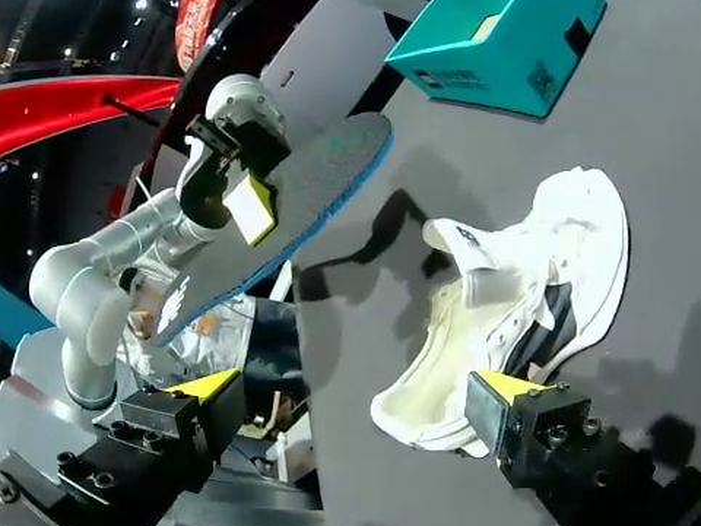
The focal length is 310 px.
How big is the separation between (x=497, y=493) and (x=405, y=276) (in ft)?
1.086

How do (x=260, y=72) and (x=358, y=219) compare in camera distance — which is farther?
(x=260, y=72)

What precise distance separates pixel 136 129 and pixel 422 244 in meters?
6.295

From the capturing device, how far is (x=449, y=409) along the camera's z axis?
0.694 feet

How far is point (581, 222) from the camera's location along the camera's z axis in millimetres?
187

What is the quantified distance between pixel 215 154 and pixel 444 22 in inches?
24.15

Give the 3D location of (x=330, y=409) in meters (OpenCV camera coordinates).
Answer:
(-0.033, 0.246, 0.477)

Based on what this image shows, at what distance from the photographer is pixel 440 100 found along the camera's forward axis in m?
0.596

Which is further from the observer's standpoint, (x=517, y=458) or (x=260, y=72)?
(x=260, y=72)

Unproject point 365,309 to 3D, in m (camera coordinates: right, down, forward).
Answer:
(0.026, 0.078, 0.523)

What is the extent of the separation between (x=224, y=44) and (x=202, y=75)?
1.004 feet

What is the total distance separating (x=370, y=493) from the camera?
0.321m

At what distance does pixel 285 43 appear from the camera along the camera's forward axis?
6.359 ft

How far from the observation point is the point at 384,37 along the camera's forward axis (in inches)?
80.39

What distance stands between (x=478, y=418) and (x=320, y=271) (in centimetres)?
67.1

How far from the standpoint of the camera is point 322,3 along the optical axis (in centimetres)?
180.5

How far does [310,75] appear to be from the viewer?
211.9 cm

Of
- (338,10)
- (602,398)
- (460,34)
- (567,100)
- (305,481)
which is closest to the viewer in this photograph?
(602,398)

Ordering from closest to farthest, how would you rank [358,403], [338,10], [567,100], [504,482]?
1. [504,482]
2. [567,100]
3. [358,403]
4. [338,10]

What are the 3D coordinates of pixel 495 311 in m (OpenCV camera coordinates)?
(0.092, 0.031, 0.180)

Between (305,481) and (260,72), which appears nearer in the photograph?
(305,481)

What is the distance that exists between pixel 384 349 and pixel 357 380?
73mm

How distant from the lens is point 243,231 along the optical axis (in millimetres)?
181
